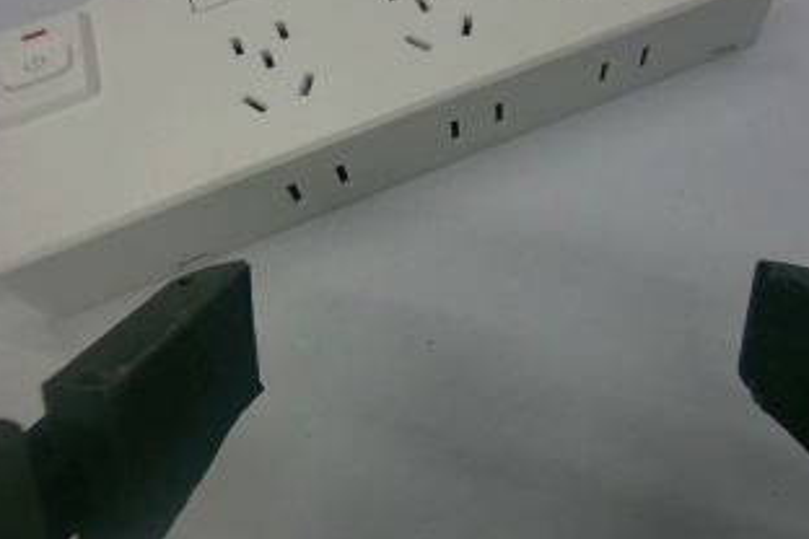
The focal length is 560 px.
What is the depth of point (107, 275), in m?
0.136
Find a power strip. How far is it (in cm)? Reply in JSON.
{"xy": [219, 102], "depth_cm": 14.0}
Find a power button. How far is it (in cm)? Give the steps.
Location: (40, 60)
Edges: (2, 76), (69, 50)
Size in pixels = √((69 − 2)² + (76 − 50)²) = 72 px
Actual size ≈ 1.8 cm
Distance from the camera = focal length × actual size / size in pixels = 560 × 1.8 / 72 = 14.0 cm
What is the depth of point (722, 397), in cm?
11.8
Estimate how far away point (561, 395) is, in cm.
12.1
